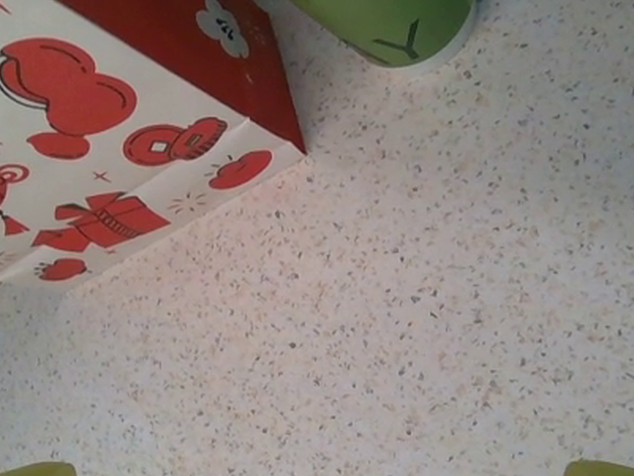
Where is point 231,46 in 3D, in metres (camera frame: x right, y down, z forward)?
(-0.044, -0.098, 0.320)

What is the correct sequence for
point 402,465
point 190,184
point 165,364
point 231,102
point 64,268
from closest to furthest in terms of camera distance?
point 402,465, point 231,102, point 190,184, point 165,364, point 64,268

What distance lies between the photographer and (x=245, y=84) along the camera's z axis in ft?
1.04

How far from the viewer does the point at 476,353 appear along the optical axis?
0.888 ft

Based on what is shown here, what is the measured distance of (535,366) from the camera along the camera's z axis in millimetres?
257

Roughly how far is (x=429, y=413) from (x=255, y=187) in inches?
6.42

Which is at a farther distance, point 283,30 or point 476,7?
point 283,30

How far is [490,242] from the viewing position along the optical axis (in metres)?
0.28

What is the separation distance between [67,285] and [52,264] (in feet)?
0.12

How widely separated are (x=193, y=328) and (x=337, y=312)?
96 millimetres

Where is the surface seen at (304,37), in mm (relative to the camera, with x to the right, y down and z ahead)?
(-8, -119, 371)

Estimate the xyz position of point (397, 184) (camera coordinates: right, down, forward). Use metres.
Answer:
(0.040, -0.027, 0.313)

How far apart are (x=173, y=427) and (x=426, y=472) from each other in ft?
0.50

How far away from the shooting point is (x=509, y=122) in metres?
0.29

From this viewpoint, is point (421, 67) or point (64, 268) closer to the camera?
point (421, 67)

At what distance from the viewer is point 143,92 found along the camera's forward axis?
268 millimetres

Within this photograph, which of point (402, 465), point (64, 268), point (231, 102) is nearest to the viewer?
point (402, 465)

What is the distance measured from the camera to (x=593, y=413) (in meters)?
0.24

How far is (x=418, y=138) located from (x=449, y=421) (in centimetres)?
13.8

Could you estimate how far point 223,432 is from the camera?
1.083ft

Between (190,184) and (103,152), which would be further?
(190,184)

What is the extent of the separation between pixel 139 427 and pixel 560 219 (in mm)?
260

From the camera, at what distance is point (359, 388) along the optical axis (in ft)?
0.97
